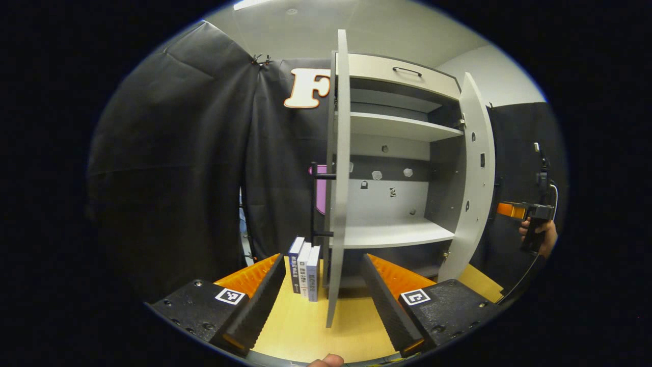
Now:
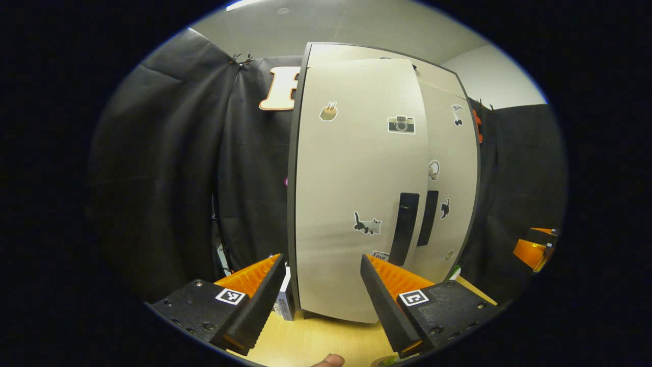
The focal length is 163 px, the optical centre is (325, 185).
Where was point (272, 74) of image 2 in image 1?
[293, 75]
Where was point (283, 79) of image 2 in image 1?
[304, 80]
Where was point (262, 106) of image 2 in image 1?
[286, 104]
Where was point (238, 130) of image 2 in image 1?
[264, 125]
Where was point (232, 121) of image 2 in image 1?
[258, 116]
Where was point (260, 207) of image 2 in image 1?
[285, 195]
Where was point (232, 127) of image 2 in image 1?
[258, 122]
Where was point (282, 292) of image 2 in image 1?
[313, 266]
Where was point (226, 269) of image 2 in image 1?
[249, 256]
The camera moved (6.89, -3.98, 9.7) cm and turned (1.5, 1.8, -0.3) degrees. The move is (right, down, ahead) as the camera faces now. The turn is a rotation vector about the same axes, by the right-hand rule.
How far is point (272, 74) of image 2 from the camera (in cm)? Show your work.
Same point in image 1: (293, 75)
Lens distortion: too large to triangulate
Depth ≈ 59.0 cm
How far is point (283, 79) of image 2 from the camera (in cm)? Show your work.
Same point in image 1: (304, 80)
Lens distortion: too large to triangulate
Depth ≈ 59.2 cm
